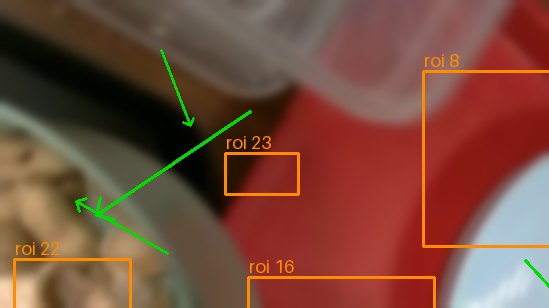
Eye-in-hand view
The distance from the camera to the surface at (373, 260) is 0.264 metres.
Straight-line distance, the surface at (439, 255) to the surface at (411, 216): 0.028 metres.
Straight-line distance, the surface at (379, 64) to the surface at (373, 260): 0.132 metres.
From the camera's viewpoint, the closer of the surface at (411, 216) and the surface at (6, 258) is the surface at (6, 258).
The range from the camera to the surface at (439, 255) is 0.278 metres.
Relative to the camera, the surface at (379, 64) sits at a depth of 0.157 metres.
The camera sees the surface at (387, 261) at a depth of 0.267 metres.
